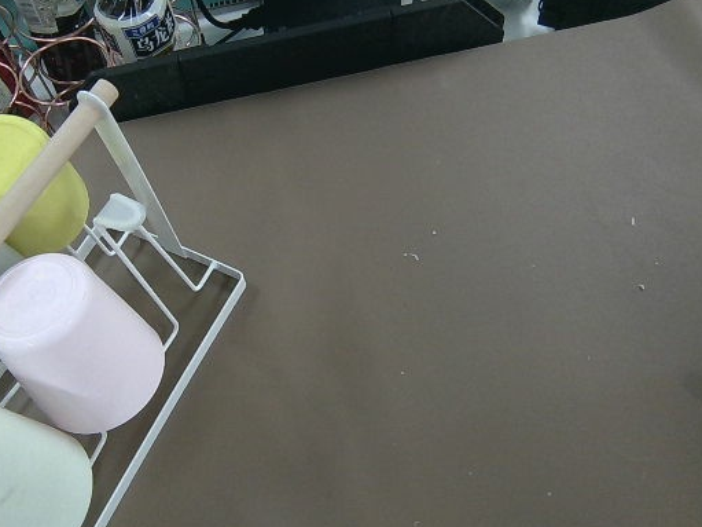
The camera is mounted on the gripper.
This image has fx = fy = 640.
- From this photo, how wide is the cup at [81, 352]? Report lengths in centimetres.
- 6.3 cm
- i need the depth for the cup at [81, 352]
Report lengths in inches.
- 12.1 in
